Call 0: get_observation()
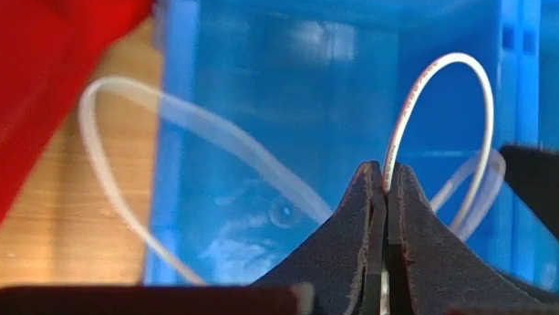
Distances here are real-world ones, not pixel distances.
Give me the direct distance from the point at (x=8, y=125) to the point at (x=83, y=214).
The actual distance between the point at (x=8, y=125) and the point at (x=83, y=214) is close to 12.7 centimeters.
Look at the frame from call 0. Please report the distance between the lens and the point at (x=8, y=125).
The z-distance from the camera to the point at (x=8, y=125) is 19.8 centimeters.
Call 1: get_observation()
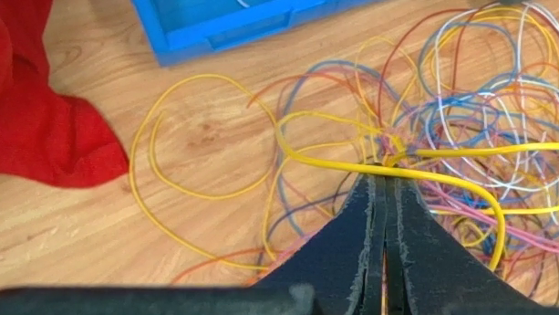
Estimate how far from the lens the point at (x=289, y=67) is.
The camera sees the point at (x=289, y=67) at a depth of 52.5 centimeters.
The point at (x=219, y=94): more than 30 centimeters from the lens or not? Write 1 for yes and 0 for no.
1
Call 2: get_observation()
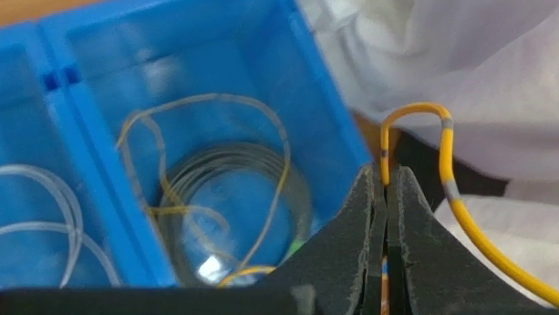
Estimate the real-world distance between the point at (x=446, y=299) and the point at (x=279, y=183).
Straight-line distance, the point at (x=446, y=299) to the point at (x=279, y=183): 40.7 centimeters.
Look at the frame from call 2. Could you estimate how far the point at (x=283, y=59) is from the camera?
The depth of the point at (x=283, y=59) is 43.0 centimeters.
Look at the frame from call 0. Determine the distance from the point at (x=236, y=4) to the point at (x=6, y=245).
From the point at (x=236, y=4) to the point at (x=6, y=245) it is 16.2 centimeters.
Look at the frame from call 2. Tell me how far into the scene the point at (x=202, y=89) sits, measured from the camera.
The distance between the lens and the point at (x=202, y=89) is 48.1 centimeters.
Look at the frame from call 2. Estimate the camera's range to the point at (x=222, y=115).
The camera depth at the point at (x=222, y=115) is 48.1 centimeters.
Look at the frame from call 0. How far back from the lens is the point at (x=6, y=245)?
The camera sees the point at (x=6, y=245) at a depth of 31.1 centimeters.
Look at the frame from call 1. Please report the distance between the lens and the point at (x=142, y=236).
The distance between the lens and the point at (x=142, y=236) is 49.7 centimeters.
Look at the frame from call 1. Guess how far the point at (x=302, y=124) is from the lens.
Relative to the camera, the point at (x=302, y=124) sits at a depth of 51.5 centimeters.
